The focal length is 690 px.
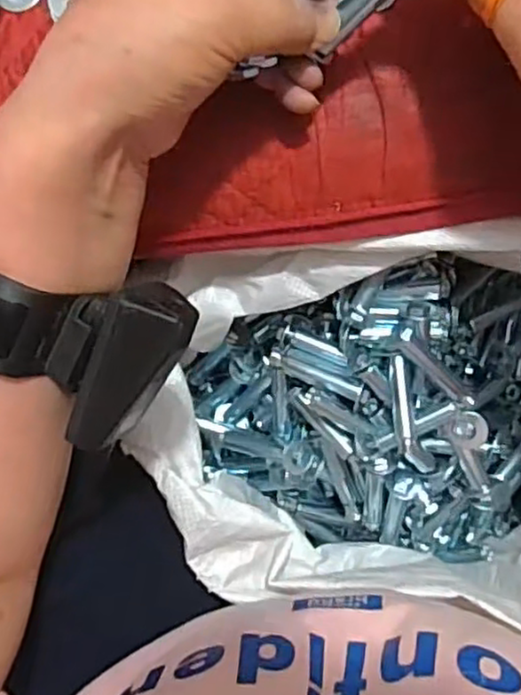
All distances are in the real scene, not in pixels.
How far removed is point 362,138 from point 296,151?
0.031 meters

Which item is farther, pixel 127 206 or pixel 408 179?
pixel 408 179

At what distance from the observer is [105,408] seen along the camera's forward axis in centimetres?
27.6

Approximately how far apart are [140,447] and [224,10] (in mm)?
239

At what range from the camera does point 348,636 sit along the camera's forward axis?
0.293 metres

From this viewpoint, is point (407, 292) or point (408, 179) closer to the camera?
point (408, 179)

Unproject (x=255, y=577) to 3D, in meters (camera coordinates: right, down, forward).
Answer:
(-0.002, 0.131, 0.409)

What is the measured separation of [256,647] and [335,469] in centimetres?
16.4

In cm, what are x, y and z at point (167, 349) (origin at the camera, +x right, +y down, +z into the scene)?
(-3.5, 0.0, 26.4)

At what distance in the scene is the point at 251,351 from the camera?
0.459 metres

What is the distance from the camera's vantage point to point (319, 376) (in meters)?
0.406

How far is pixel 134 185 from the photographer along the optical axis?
0.274 meters

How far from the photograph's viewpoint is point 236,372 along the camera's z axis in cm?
46.7

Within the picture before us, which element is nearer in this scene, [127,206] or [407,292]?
[127,206]

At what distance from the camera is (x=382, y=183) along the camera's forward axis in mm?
311

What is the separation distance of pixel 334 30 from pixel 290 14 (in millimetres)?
25

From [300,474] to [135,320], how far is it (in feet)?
0.680

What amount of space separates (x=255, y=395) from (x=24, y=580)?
0.193m

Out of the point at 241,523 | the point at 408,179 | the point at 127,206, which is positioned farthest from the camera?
the point at 241,523

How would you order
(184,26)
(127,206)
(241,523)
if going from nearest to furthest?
(184,26)
(127,206)
(241,523)

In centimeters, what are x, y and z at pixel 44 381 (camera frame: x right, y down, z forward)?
(-8.4, 1.2, 27.7)

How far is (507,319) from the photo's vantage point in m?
0.425

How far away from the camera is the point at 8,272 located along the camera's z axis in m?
0.252
